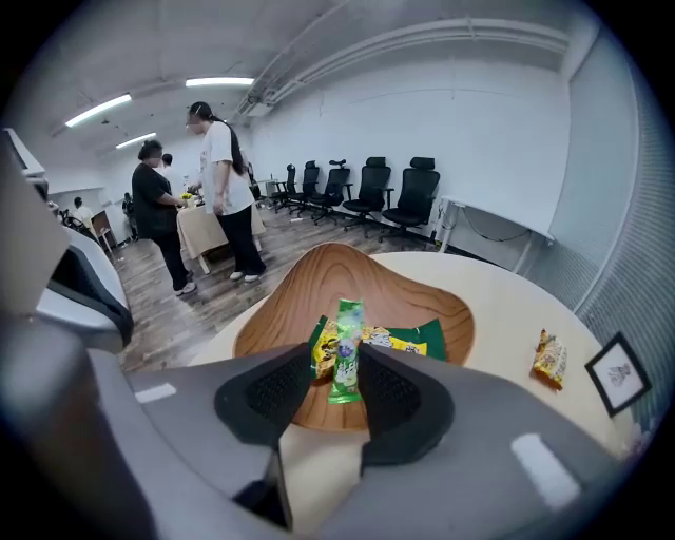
### So how far away from us is the spot at pixel (336, 140) in this picture, in centimeters?
The spot at pixel (336, 140) sits about 253 cm away.

### At what distance from the camera does the spot at pixel (191, 245) appear, in centimeters?
Roughly 129 cm.

### The spot at pixel (446, 360) is less than 20 cm from camera, true?
yep

### If I'm looking through this camera, how far away is the spot at pixel (466, 229), in centimeters?
The camera is 155 cm from the spot at pixel (466, 229).

### which of the spot at pixel (469, 209) and the spot at pixel (284, 145) does the camera see from farther away
My answer is the spot at pixel (284, 145).

